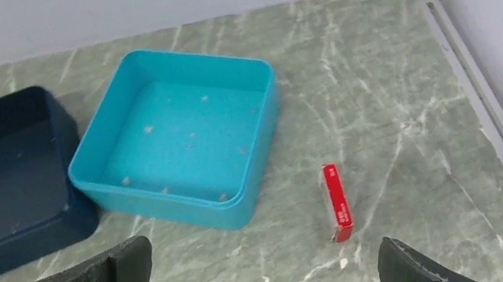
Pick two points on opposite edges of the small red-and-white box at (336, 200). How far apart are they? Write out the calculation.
Actual span: about 7.7 cm
Endpoints: (329, 163), (344, 240)
Span in the image = sqrt((344 - 329)^2 + (240 - 163)^2) = 78 px
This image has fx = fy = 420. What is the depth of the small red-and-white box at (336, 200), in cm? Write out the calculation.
Distance from the camera = focal length * actual span / span in the image = 420 * 7.7 / 78 = 41.5 cm
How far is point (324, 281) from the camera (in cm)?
40.1
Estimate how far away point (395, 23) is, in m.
0.547
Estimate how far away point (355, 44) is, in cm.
53.6
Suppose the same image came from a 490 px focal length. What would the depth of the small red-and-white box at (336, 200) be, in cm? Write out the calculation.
Distance from the camera = focal length * actual span / span in the image = 490 * 7.7 / 78 = 48.4 cm
